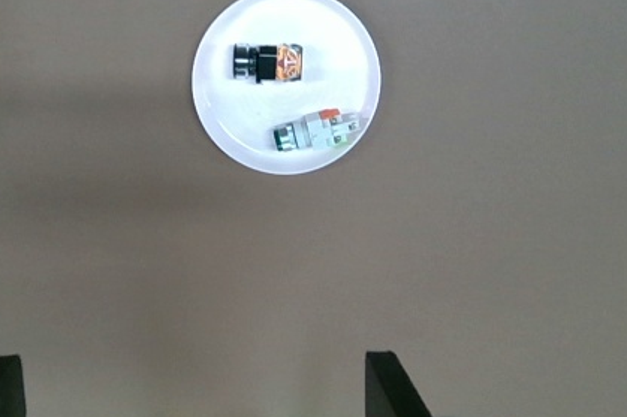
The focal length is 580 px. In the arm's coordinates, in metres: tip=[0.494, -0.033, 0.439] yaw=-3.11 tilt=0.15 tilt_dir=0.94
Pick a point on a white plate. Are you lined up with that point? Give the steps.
White plate: pixel (240, 112)
Going straight down, the gripper lands at: (258, 110)
Error right in the picture ≈ -0.018 m
Error up in the picture ≈ -0.003 m
Picture right, in the arm's axes = (cos(yaw), sin(yaw)) = (cos(-3.11), sin(-3.11)) = (-1.000, -0.032)
Picture up, in the arm's axes = (-sin(yaw), cos(yaw)) = (0.032, -1.000)
Move = error right × picture right + error up × picture up = -0.018 × (-1.000, -0.032) + (-0.003) × (0.032, -1.000) = (0.018, 0.004) m
Target = tip + move = (0.494, -0.033) + (0.018, 0.004) = (0.512, -0.029) m
Distance to move = √(0.018² + 0.004²) = 0.018 m
Lined up (within 0.02 m)? 0.018 < 0.02, so yes
